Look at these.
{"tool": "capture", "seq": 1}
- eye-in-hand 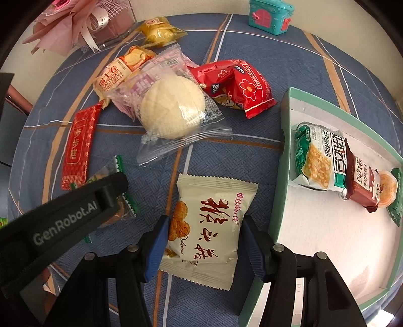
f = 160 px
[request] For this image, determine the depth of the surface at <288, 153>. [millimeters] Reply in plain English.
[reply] From where the picture was taken, the surface at <288, 153> is about 99 millimetres away.
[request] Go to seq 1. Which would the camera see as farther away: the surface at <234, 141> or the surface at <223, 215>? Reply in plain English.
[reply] Looking at the surface at <234, 141> and the surface at <223, 215>, the one further back is the surface at <234, 141>.
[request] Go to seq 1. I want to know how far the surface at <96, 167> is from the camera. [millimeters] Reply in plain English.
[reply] Along the camera's viewing axis, the surface at <96, 167> is 145 millimetres out.
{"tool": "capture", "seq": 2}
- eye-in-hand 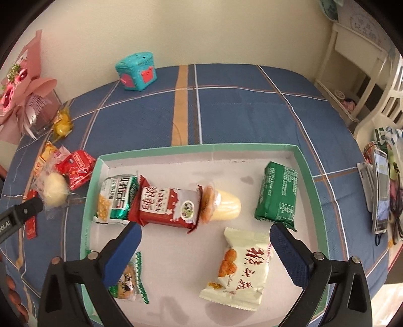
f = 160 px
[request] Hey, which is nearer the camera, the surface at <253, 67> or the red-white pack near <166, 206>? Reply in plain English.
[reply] Looking at the surface at <253, 67> and the red-white pack near <166, 206>, what sits nearer the lens is the red-white pack near <166, 206>.
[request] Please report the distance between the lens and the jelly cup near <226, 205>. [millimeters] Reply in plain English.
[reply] The jelly cup near <226, 205> lies at roughly 153 millimetres from the camera.
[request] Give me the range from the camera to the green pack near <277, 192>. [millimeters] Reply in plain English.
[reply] The green pack near <277, 192> has a depth from the camera of 161 millimetres.
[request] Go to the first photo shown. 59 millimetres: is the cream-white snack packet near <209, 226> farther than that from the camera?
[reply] yep
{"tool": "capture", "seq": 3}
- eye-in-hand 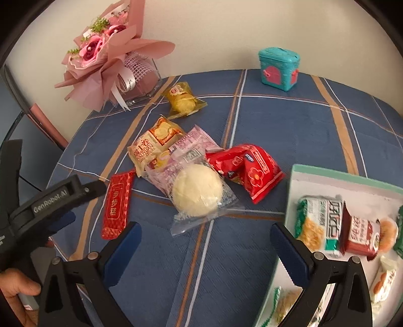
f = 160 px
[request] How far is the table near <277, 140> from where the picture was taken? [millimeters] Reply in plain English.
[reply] The table near <277, 140> has a depth from the camera of 209 millimetres.
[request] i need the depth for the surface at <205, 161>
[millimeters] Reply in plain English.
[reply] The range from the camera to the surface at <205, 161> is 161 millimetres.
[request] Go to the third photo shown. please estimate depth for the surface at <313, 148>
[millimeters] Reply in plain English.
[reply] The surface at <313, 148> lies at roughly 187 millimetres from the camera.
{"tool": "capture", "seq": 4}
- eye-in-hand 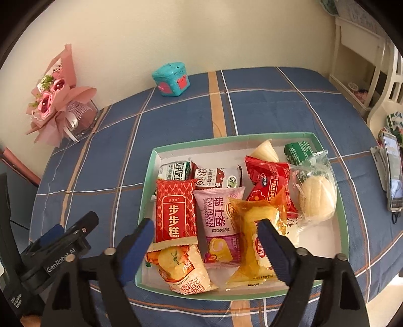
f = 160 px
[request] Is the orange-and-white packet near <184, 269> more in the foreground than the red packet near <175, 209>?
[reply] yep
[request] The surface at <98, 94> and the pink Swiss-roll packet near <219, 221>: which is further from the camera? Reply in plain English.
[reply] As for the surface at <98, 94> and the pink Swiss-roll packet near <219, 221>, the farther away is the surface at <98, 94>.
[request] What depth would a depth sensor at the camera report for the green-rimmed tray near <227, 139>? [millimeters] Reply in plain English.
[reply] The depth of the green-rimmed tray near <227, 139> is 248 millimetres.
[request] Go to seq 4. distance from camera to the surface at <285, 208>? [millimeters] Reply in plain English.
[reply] The camera is separated from the surface at <285, 208> by 150 millimetres.
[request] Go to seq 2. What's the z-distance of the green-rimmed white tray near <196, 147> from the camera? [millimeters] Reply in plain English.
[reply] The camera is separated from the green-rimmed white tray near <196, 147> by 193 millimetres.
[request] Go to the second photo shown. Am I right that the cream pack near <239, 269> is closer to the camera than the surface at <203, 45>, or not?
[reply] yep
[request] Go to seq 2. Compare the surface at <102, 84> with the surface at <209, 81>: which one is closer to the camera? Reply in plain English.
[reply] The nearer to the camera, of the surface at <102, 84> and the surface at <209, 81>, is the surface at <209, 81>.
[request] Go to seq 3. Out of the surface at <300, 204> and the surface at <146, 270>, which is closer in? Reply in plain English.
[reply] Depth-wise, of the surface at <300, 204> and the surface at <146, 270>, the nearer is the surface at <300, 204>.
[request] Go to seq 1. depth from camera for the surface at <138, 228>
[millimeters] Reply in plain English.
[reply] The range from the camera to the surface at <138, 228> is 127 millimetres.
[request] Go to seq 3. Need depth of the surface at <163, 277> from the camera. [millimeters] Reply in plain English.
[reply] The camera's distance to the surface at <163, 277> comes out to 154 millimetres.
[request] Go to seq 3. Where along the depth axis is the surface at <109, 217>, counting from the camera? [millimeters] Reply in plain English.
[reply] The camera sees the surface at <109, 217> at a depth of 204 millimetres.
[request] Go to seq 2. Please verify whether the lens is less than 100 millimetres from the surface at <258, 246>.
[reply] nope
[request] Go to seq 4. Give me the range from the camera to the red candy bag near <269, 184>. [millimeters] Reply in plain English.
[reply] The red candy bag near <269, 184> lies at roughly 168 millimetres from the camera.
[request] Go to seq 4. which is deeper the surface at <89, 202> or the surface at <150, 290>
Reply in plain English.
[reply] Out of the surface at <89, 202> and the surface at <150, 290>, the one further from the camera is the surface at <89, 202>.
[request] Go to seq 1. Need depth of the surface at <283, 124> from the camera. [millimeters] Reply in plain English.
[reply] The surface at <283, 124> is at a depth of 127 millimetres.
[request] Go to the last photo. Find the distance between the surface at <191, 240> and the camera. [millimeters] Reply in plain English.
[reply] The z-distance from the camera to the surface at <191, 240> is 133 millimetres.
